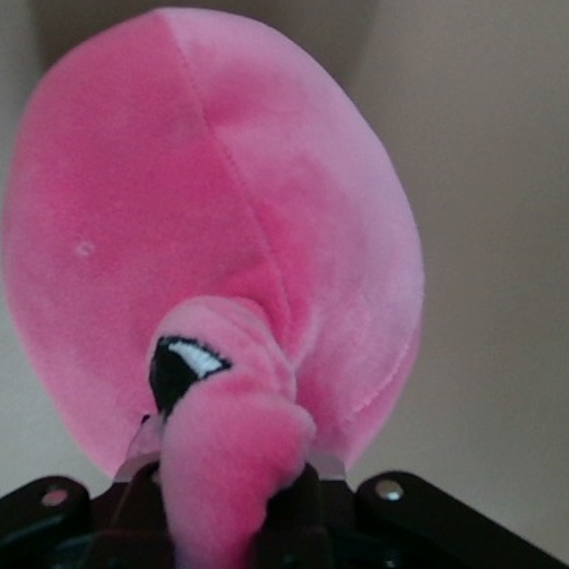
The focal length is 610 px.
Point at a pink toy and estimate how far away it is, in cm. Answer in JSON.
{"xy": [215, 268], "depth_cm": 16.9}
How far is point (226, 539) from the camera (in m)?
0.112
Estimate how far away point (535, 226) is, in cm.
41.2
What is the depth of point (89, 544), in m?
0.096
